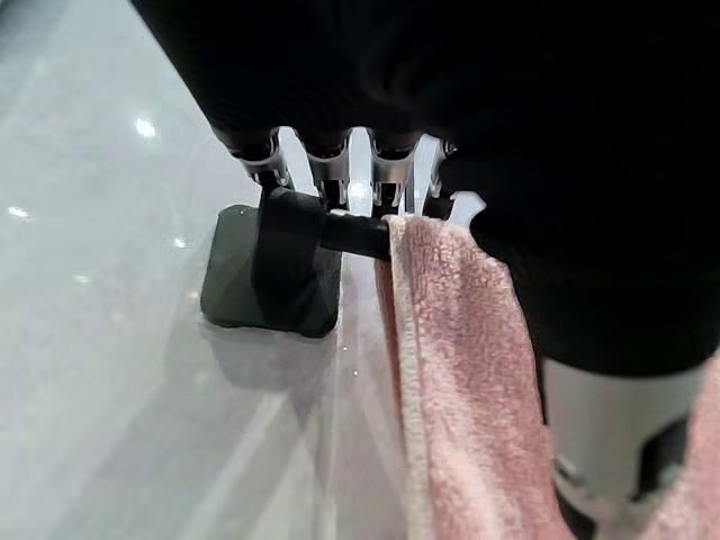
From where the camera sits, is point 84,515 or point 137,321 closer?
point 84,515

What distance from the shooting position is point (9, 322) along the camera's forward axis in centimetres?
13.9

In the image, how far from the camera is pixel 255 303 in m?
0.169

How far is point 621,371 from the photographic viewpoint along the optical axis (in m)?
0.062

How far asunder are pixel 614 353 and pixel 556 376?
1.3cm

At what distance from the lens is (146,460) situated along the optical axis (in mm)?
138

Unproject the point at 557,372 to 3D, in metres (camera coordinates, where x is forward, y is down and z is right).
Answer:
(0.070, 0.016, 0.038)

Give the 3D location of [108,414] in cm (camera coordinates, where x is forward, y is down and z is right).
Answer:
(13.9, 4.9, -10.2)

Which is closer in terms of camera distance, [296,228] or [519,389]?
[296,228]

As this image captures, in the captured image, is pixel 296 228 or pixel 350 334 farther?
pixel 350 334

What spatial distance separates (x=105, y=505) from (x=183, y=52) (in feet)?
0.500

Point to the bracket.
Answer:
(270,270)

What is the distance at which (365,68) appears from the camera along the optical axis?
0.063 m

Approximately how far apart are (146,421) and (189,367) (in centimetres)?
2.5

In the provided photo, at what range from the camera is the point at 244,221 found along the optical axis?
183mm

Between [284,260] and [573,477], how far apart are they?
0.121 metres

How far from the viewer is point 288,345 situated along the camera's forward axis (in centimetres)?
17.1

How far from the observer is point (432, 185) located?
148 millimetres
